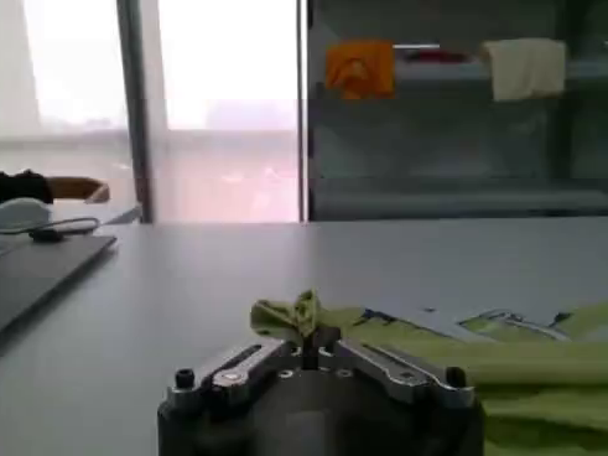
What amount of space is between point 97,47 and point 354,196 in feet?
4.17

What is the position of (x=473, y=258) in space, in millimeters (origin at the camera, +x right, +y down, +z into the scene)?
(187, 34, 461)

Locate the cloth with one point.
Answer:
(297,319)

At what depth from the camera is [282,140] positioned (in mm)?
1699

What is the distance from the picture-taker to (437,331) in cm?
29.5

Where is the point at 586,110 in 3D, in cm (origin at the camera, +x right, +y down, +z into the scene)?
(95.4, -39.6, 143.3)

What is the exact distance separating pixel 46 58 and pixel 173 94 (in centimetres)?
56.0

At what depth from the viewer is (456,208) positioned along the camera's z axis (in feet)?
3.85

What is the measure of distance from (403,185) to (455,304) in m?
1.07

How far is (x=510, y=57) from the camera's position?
3.670 feet

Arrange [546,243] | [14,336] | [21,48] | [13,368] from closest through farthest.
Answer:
1. [13,368]
2. [14,336]
3. [546,243]
4. [21,48]

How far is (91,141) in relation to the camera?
5.670 feet

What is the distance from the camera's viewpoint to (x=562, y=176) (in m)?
1.51

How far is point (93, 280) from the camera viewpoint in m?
0.39

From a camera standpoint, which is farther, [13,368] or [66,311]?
[66,311]

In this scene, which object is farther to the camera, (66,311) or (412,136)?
(412,136)

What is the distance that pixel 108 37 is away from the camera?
1.64m

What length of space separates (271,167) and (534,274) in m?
1.40
